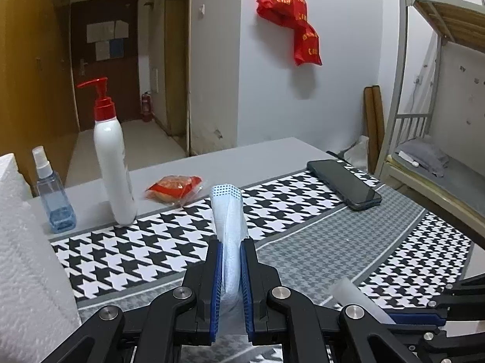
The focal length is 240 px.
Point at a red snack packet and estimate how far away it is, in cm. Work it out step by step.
Pixel: (175, 187)
Edges: (146, 190), (198, 191)
Size in pixels = √((198 - 146)² + (191 - 190)²) = 52 px
Real size ≈ 8.5 cm
Depth = focal length × real size / size in pixels = 240 × 8.5 / 52 = 39.2 cm
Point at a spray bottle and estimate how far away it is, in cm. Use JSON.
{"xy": [52, 194], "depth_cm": 26.9}
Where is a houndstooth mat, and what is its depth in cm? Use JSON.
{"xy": [326, 247], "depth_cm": 28.7}
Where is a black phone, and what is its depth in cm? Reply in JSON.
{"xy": [343, 183], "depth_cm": 40.6}
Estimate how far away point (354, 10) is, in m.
1.39
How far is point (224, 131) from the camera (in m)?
1.58
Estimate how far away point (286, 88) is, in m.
1.45
